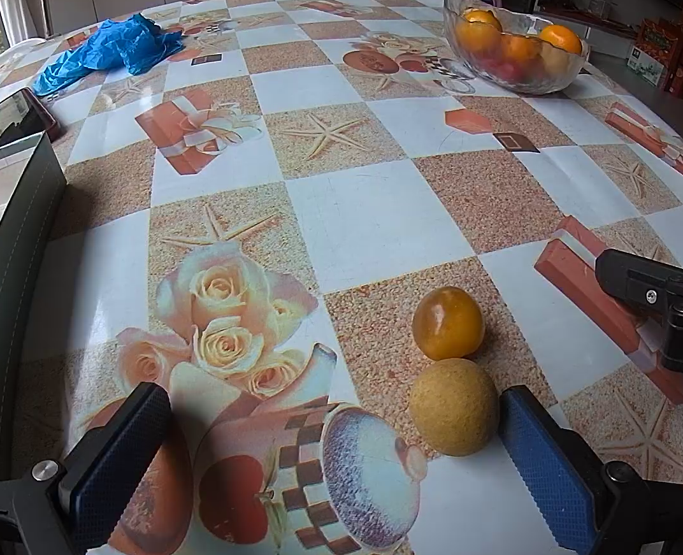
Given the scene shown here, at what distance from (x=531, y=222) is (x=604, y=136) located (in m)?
0.146

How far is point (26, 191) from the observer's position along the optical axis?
0.430 feet

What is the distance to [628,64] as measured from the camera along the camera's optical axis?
2085 millimetres

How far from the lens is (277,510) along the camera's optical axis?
0.310 ft

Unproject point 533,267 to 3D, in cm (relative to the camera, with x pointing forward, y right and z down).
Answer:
(14.9, 8.0, -0.4)

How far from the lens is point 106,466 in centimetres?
6.8

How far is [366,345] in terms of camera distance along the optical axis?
0.128 metres

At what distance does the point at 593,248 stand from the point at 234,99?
0.226m

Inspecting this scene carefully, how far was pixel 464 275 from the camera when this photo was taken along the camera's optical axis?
0.146 metres

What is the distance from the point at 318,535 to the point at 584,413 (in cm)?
9.5

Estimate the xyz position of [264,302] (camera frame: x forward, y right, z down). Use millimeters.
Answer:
(136, -27, 9)

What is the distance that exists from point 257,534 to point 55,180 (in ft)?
0.629

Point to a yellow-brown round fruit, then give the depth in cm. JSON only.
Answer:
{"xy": [453, 408], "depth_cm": 9.5}

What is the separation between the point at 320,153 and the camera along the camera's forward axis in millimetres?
192

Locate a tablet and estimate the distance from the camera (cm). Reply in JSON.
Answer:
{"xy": [14, 120], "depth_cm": 22.2}

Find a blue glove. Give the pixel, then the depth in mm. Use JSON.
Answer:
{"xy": [109, 50], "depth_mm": 263}

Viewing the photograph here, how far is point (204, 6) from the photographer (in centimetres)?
41.9

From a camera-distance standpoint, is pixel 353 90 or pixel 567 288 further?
pixel 353 90

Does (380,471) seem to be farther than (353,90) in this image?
No

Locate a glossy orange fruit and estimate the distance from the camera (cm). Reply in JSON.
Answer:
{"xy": [448, 324], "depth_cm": 11.2}

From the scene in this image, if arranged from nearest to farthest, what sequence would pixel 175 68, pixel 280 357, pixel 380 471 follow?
1. pixel 380 471
2. pixel 280 357
3. pixel 175 68
